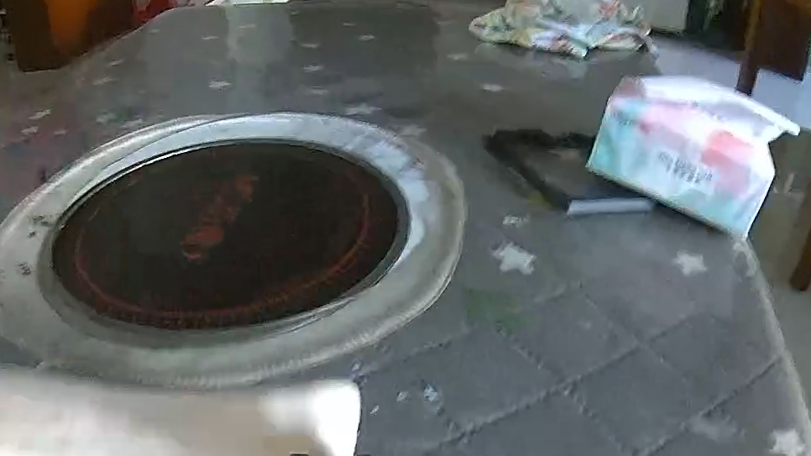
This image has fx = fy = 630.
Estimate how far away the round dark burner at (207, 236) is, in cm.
40.6
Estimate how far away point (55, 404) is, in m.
0.270
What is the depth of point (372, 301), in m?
0.325
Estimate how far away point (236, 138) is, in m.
0.489
